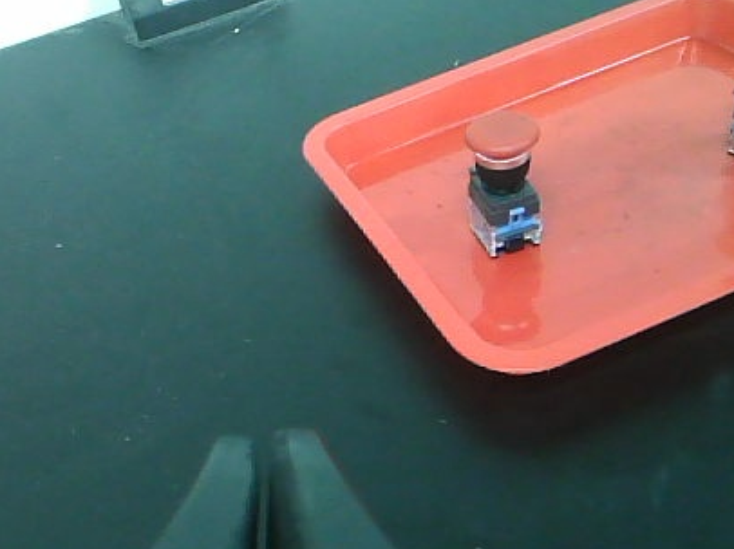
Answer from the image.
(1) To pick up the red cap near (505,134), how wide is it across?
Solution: 1.5 inches
